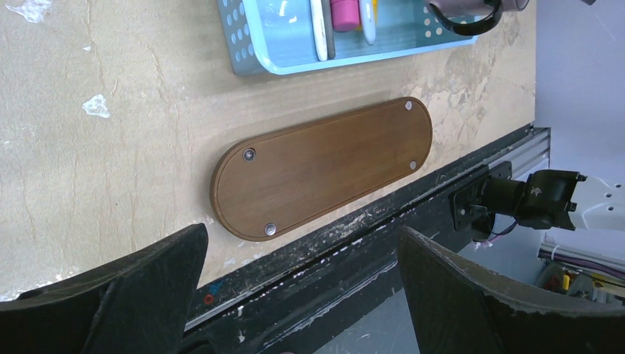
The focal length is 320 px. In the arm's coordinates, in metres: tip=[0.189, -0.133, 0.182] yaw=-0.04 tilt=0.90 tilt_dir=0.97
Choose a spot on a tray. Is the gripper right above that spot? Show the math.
Tray: at (324, 166)
Going straight down, the gripper lands at: (199, 185)
Offset right in the picture ~ 0.124 m
Offset up in the picture ~ 0.016 m
Picture right, in the arm's axes = (cos(yaw), sin(yaw)) = (cos(-0.04), sin(-0.04)) = (0.999, -0.040)
Picture up, in the arm's axes = (-sin(yaw), cos(yaw)) = (0.040, 0.999)
Move = offset right * picture right + offset up * picture up = 0.124 * (0.999, -0.040) + 0.016 * (0.040, 0.999) = (0.125, 0.011) m
New position = tip + move = (0.189, -0.133) + (0.125, 0.011) = (0.314, -0.122) m
Distance to move = sqrt(0.125**2 + 0.011**2) = 0.125 m
Lined up (within 0.02 m)? 0.125 >= 0.02, so no
